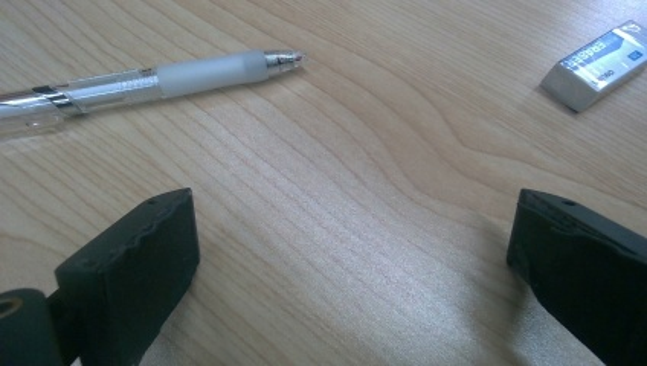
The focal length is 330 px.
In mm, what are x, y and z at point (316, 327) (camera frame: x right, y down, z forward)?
(-2, 39, 90)

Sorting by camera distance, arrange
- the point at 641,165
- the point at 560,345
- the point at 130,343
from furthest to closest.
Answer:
the point at 641,165, the point at 560,345, the point at 130,343

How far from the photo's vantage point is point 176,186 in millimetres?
109

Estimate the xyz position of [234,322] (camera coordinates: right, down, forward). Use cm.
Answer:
(-2.4, 3.8, 9.0)

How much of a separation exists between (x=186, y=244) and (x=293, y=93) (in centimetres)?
7.1

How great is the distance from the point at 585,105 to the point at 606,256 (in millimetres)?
81

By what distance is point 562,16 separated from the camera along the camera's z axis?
146mm

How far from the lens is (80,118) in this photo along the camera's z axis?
0.122 metres

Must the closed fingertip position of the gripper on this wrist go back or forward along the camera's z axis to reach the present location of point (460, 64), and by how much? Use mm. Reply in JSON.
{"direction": "forward", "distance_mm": 21}

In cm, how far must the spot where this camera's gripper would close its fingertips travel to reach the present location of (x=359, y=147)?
2.0

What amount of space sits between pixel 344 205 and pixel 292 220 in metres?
0.017

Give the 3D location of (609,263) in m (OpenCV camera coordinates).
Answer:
(0.053, 0.015, 0.061)

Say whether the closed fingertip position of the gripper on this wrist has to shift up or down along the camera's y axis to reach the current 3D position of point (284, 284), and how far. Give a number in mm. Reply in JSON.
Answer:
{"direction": "down", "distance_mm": 23}

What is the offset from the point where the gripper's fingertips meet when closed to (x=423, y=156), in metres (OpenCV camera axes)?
(0.026, -0.016, 0.002)

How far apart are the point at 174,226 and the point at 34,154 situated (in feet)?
0.265

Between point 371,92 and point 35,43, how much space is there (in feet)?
0.470

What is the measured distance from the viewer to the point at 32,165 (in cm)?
11.3

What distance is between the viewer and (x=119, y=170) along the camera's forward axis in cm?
11.2

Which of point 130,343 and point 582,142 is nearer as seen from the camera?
point 130,343

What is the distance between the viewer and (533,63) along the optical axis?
0.437 feet

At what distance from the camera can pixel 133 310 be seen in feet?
0.201

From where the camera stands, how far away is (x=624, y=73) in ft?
0.383

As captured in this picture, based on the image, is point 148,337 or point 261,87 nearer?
point 148,337

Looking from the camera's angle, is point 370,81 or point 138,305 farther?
point 370,81

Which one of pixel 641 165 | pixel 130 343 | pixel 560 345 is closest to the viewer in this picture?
pixel 130 343

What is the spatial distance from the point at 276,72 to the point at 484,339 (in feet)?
0.362

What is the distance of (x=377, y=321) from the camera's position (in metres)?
0.091
